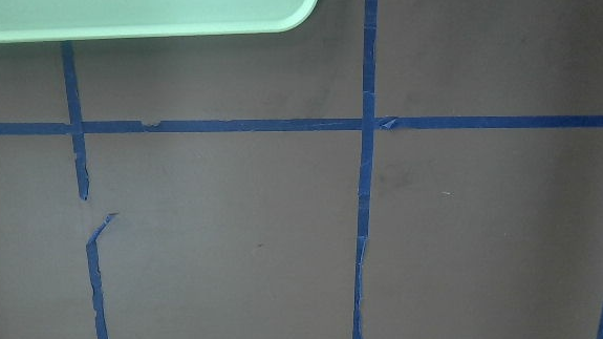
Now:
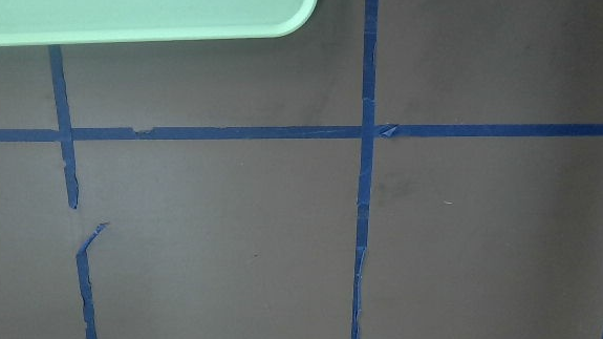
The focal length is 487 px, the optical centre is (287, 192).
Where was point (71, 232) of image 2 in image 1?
[82, 222]
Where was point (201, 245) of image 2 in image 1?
[207, 234]
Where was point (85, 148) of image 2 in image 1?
[95, 141]
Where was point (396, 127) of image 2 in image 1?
[396, 119]
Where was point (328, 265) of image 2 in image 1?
[330, 254]
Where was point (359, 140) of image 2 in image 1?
[359, 132]
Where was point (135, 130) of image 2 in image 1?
[144, 123]
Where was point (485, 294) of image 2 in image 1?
[483, 283]
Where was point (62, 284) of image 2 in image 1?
[72, 274]
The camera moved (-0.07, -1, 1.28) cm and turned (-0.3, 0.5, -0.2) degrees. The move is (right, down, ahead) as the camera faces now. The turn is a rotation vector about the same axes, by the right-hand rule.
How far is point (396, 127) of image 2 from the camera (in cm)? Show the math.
Match in image 1: (396, 119)
Lens distortion: small
Without the rotation = (396, 119) rotated by (0.3, -0.5, 0.2) degrees = (392, 117)
Parallax in y = 117 - 127 = -10 px
Pixels from centre = 117 - 192 = -75 px
Depth = (focal length * move down - pixels from centre * move ahead) / parallax = (487 * (-1) - (-75) * 1.28) / (-10) = (-487 - (-96)) / (-10) = -391 / (-10) = 39.1 cm
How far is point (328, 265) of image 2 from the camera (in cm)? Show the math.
Match in image 1: (330, 254)
Lens distortion: small
Without the rotation = (330, 254) rotated by (0.3, -0.5, 0.2) degrees = (325, 252)
Parallax in y = 252 - 265 = -13 px
Pixels from centre = 252 - 192 = 60 px
Depth = (focal length * move down - pixels from centre * move ahead) / parallax = (487 * (-1) - 60 * 1.28) / (-13) = (-487 - 76.8) / (-13) = -563.8 / (-13) = 43.4 cm
